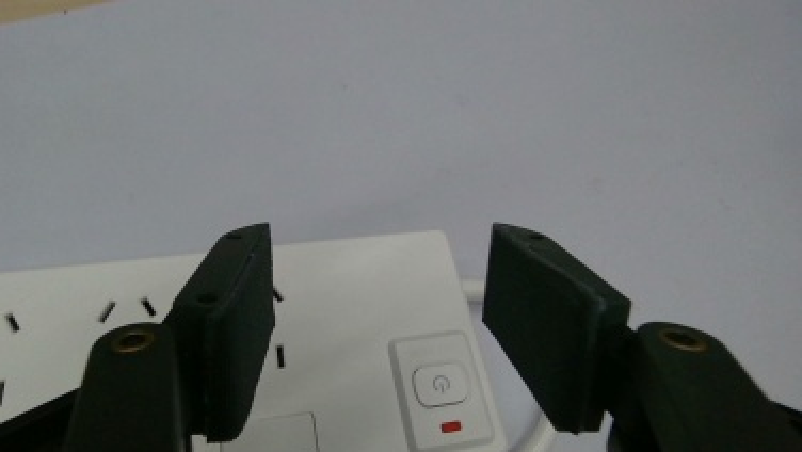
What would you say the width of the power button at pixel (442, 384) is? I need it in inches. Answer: approximately 0.7 in
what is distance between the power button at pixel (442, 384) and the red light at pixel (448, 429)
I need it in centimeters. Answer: approximately 1.4 cm
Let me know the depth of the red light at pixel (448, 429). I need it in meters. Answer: approximately 0.147 m
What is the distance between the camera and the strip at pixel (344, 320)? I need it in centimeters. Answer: approximately 16.2 cm
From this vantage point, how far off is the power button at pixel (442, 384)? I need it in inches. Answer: approximately 6.0 in
